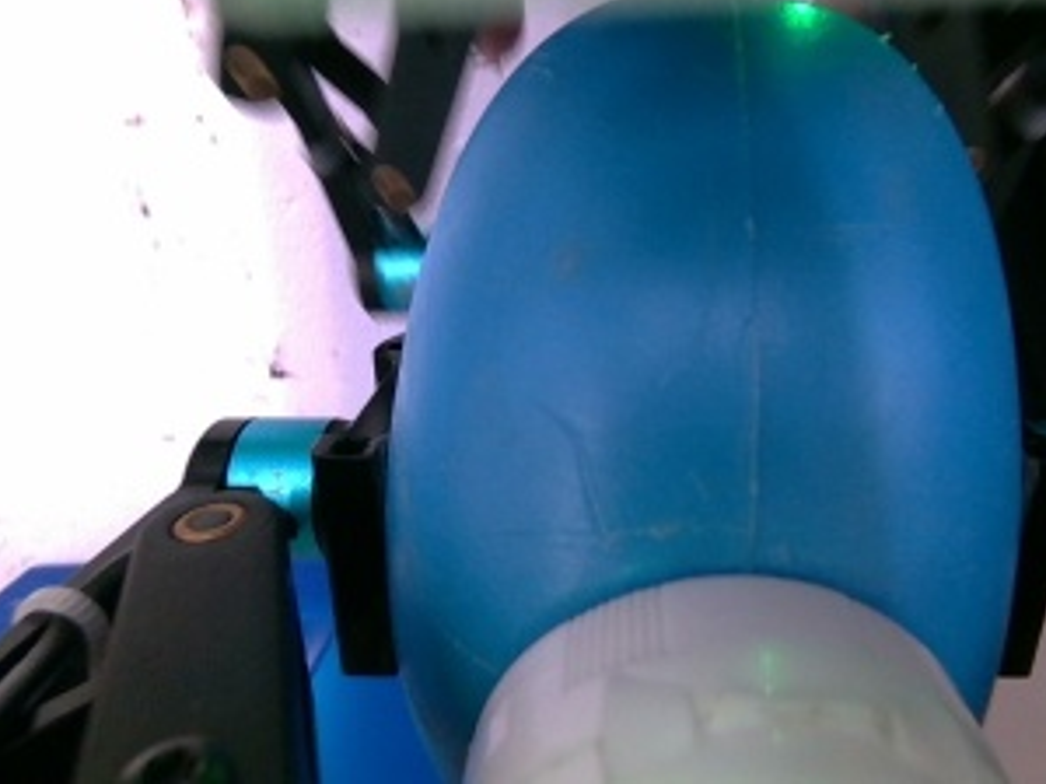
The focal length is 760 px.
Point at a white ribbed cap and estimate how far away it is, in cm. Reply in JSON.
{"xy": [729, 694], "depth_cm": 5.2}
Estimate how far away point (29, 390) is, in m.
0.304
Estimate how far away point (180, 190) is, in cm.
27.7
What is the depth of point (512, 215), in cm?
7.2
